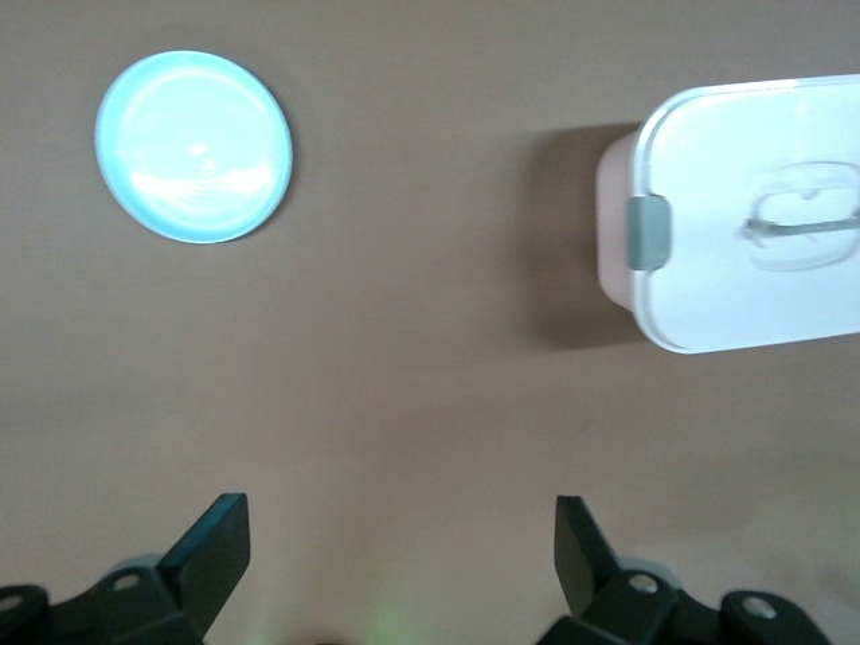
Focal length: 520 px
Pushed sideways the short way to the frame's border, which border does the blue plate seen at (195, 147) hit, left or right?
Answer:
left
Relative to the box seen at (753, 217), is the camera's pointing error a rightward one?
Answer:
no
